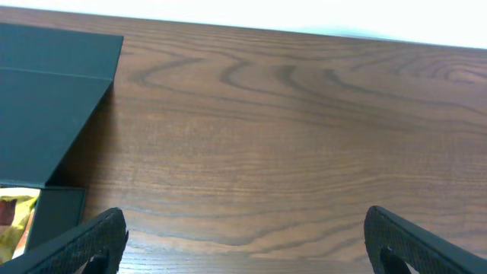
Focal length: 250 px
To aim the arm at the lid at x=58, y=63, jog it 285 mm left and 16 mm up.
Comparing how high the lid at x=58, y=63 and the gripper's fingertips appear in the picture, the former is higher.
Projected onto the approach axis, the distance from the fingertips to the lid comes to 316 mm.
